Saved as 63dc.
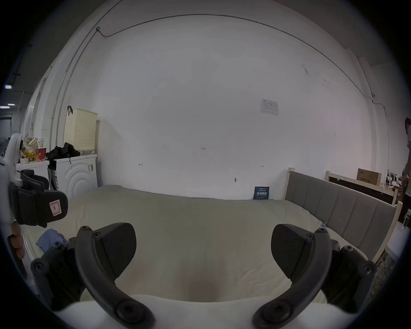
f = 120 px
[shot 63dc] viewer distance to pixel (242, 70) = 1042 millimeters
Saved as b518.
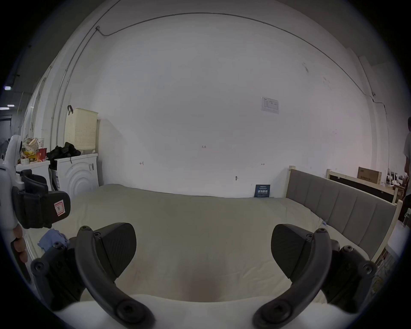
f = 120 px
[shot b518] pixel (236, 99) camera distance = 1087 millimeters
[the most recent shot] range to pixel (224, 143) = 1145 millimeters
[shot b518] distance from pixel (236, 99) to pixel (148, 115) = 908 millimeters
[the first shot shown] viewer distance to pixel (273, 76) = 1040 millimeters
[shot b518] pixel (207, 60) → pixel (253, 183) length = 1429 millimeters
